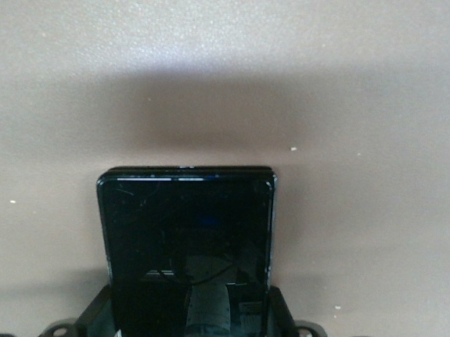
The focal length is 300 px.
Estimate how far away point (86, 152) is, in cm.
12.3
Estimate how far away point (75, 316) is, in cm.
15.4
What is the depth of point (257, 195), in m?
0.12
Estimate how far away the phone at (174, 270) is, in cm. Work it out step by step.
Real span ≈ 7.0 cm
Edge pixels: (109, 270), (269, 270)
Span in the image = 269 - 109 = 160 px
Depth = focal length · real span / span in the image = 300 · 7.0 / 160 = 13.1 cm
